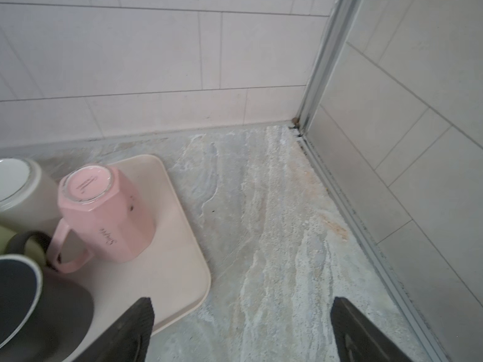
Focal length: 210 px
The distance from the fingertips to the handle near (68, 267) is 27.2 centimeters.
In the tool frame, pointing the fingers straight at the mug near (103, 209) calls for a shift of 14.7 centimeters left and 2.9 centimeters down.
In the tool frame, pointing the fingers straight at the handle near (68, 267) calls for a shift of 21.6 centimeters left and 10.9 centimeters down.
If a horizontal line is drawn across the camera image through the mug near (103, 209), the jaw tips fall below it.
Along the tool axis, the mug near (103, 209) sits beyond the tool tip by 12.3 centimeters.
